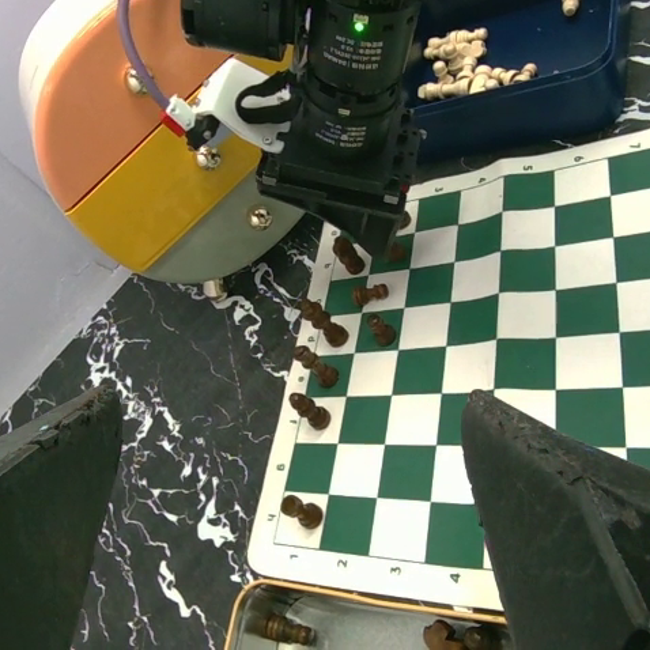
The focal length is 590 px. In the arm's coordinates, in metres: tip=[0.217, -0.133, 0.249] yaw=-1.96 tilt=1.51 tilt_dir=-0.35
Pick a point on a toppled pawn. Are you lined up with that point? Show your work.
Toppled pawn: at (316, 415)
Spot straight below the gripper: (511, 583)
Error right in the picture ≈ -0.113 m
Error up in the picture ≈ 0.125 m
Picture right, in the arm's axes = (cos(yaw), sin(yaw)) = (cos(-1.96), sin(-1.96)) = (-0.379, -0.925)
Picture up, in the arm's axes = (-sin(yaw), cos(yaw)) = (0.925, -0.379)
Move = error right × picture right + error up × picture up = -0.113 × (-0.379, -0.925) + 0.125 × (0.925, -0.379) = (0.158, 0.057) m
New position = tip + move = (0.217, -0.133) + (0.158, 0.057) = (0.375, -0.076) m
Distance to move = √(0.158² + 0.057²) = 0.168 m
Lined up (within 0.02 m)? 0.168 ≥ 0.02, so no
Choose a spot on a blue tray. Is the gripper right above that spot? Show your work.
Blue tray: at (563, 105)
Spot straight below the gripper: (511, 583)
Error right in the picture ≈ 0.110 m
Error up in the picture ≈ 0.315 m
Picture right, in the arm's axes = (cos(yaw), sin(yaw)) = (cos(-1.96), sin(-1.96)) = (-0.379, -0.925)
Picture up, in the arm's axes = (-sin(yaw), cos(yaw)) = (0.925, -0.379)
Move = error right × picture right + error up × picture up = 0.110 × (-0.379, -0.925) + 0.315 × (0.925, -0.379) = (0.250, -0.221) m
New position = tip + move = (0.217, -0.133) + (0.250, -0.221) = (0.467, -0.354) m
Distance to move = √(0.250² + (-0.221)²) = 0.334 m
Lined up (within 0.02 m)? 0.334 ≥ 0.02, so no
